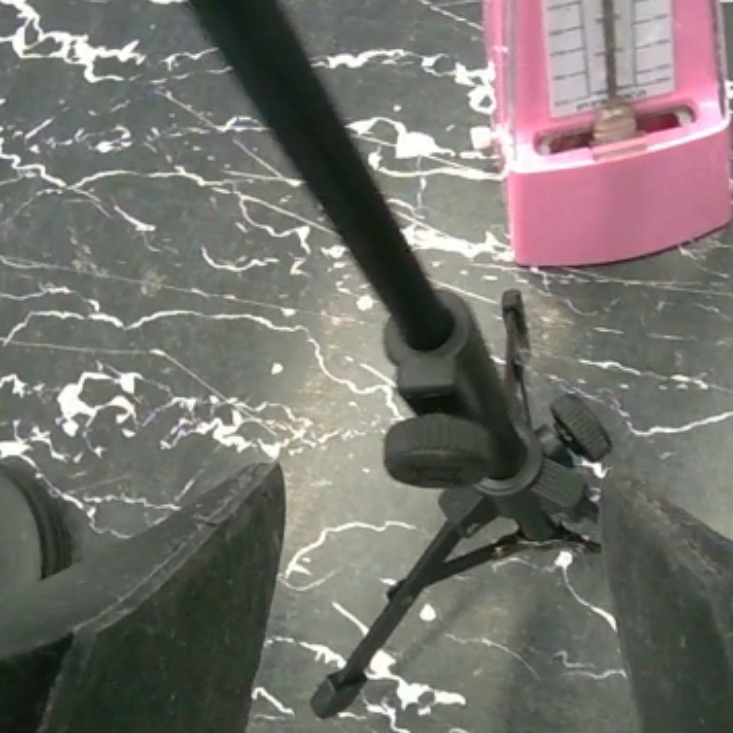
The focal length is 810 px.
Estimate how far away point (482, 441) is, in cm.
17.4
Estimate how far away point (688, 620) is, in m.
0.10
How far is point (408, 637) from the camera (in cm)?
31.9
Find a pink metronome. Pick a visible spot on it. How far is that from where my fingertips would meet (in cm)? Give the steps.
Where the fingertips would meet: at (440, 488), depth ~ 14.9 cm
Pink metronome: at (614, 145), depth ~ 28.2 cm
Forward = object depth - fingertip depth = 28.2 - 14.9 = 13.3 cm
Right of the fingertips ~ 5.9 cm
Down from the fingertips ~ -10.4 cm
Straight-line distance = sqrt(forward**2 + right**2 + down**2) = sqrt(13.3**2 + 5.9**2 + (-10.4)**2) = 17.9 cm
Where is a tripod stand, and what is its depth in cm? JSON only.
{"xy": [472, 443], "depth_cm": 17.0}
